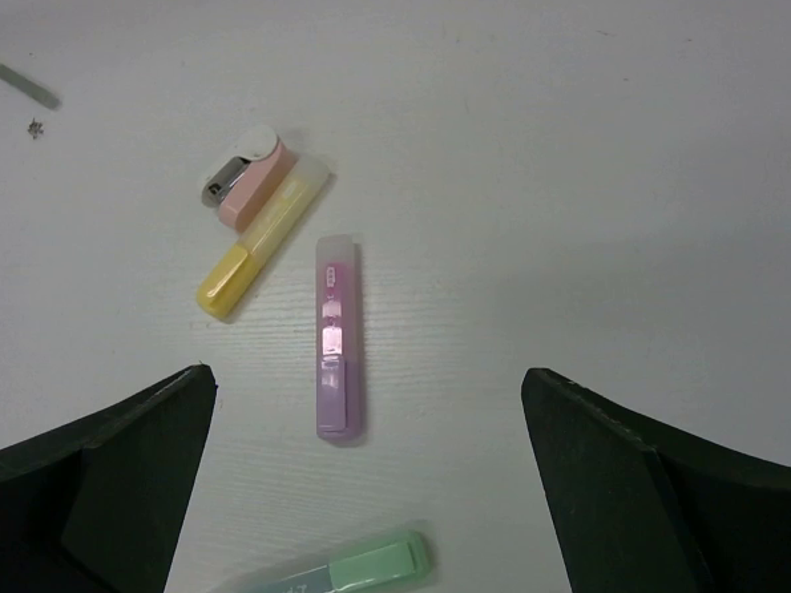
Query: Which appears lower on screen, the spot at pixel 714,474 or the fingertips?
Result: The spot at pixel 714,474 is lower in the image.
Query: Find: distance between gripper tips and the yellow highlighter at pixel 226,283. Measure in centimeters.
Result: 18.7 cm, roughly.
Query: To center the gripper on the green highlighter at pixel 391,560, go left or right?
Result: From what I can see, right.
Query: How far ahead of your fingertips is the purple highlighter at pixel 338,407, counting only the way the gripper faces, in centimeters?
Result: I'd say 5.7 cm.
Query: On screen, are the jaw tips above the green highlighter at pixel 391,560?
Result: Yes.
